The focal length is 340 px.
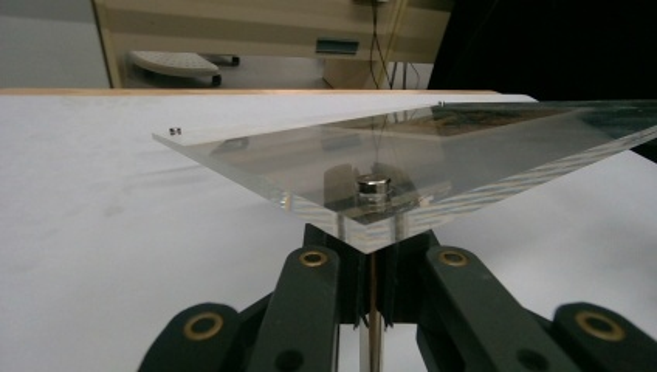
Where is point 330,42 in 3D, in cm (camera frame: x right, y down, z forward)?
(0.9, -63.5, 148.3)

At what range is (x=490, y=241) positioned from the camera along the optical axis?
280 millimetres

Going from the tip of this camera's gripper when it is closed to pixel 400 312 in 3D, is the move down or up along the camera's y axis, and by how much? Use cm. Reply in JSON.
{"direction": "down", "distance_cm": 2.3}

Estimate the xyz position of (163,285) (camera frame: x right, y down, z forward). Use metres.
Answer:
(-0.095, 0.058, 0.193)

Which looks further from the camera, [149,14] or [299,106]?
[149,14]

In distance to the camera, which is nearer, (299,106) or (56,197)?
(56,197)

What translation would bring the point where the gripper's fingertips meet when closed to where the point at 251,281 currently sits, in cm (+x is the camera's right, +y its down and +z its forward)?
(-5.7, 5.1, 9.3)

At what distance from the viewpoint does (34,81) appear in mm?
1034

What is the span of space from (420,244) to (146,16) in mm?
1373

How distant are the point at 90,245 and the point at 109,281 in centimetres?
3.2

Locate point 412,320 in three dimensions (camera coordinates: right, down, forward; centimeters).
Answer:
(2.0, 3.2, 8.0)

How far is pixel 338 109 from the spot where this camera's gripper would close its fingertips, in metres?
0.333

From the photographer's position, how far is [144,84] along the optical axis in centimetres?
159.6

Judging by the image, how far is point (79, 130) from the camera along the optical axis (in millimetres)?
293

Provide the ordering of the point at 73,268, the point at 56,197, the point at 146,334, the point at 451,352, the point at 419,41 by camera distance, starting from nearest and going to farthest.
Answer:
the point at 451,352, the point at 146,334, the point at 73,268, the point at 56,197, the point at 419,41

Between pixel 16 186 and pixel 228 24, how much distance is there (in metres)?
1.231

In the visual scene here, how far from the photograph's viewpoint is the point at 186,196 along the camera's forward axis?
25.4 centimetres

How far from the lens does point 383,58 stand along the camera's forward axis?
5.234 ft

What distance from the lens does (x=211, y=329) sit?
56 millimetres

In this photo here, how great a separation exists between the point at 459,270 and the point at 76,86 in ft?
4.598

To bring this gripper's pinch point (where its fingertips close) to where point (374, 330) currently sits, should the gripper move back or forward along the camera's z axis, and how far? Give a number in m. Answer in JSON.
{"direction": "back", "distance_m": 0.029}

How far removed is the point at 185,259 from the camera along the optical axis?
0.688ft

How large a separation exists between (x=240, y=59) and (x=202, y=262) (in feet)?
6.946

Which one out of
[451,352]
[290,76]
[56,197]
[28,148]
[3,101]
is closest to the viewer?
[451,352]

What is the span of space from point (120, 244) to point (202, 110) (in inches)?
7.57

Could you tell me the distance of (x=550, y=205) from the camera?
34.2 cm

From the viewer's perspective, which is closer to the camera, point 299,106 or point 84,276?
point 84,276
